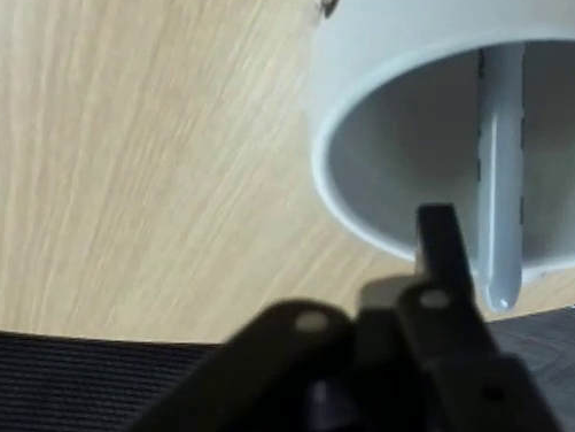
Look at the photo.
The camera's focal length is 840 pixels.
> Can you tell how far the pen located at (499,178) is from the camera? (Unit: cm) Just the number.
19.7
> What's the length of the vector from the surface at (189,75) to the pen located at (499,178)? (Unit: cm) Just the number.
14.5
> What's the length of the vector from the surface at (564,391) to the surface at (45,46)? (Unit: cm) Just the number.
241.2
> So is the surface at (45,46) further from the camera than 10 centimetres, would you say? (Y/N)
Y
